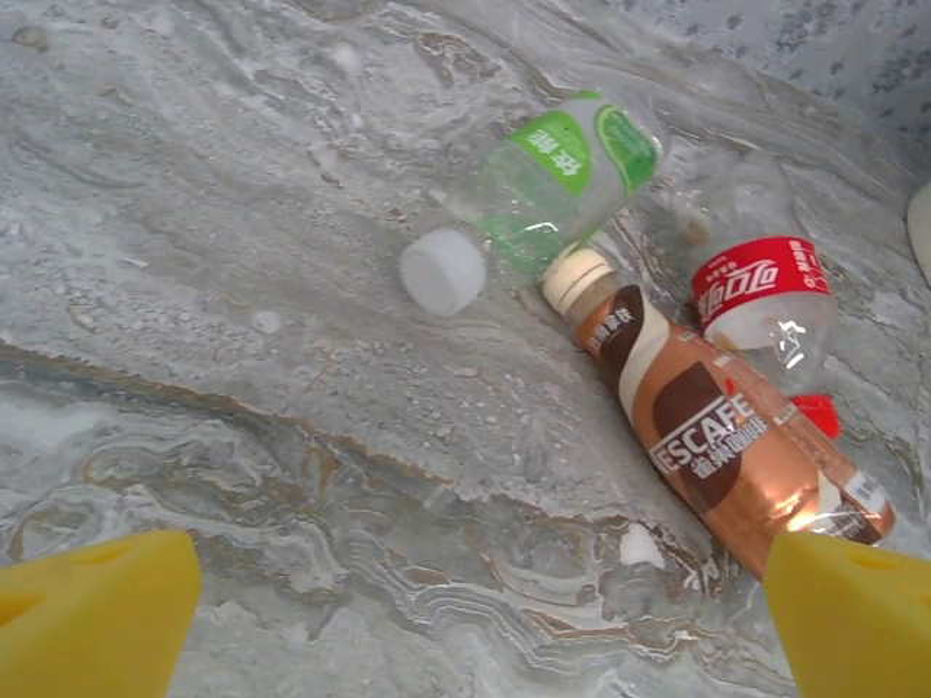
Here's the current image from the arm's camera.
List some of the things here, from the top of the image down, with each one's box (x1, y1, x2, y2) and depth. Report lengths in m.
1. clear green-label bottle: [400, 90, 665, 316]; 0.230 m
2. clear red-label bottle: [679, 151, 841, 438]; 0.264 m
3. brown coffee bottle: [543, 249, 895, 579]; 0.214 m

